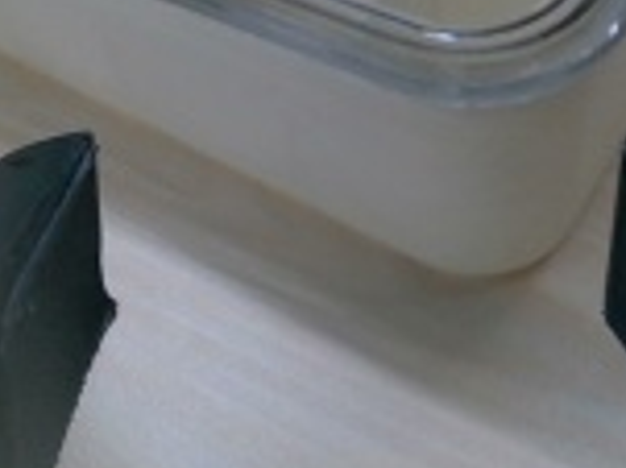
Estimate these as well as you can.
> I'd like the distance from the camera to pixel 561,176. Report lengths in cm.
18.7 cm from the camera.
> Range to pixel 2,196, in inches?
About 3.3 in from the camera.
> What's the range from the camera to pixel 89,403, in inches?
I'd say 8.7 in.
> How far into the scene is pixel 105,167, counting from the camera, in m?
0.259 m.
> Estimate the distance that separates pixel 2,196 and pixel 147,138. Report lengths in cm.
It's about 18.0 cm.
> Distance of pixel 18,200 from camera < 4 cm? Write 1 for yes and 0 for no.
0
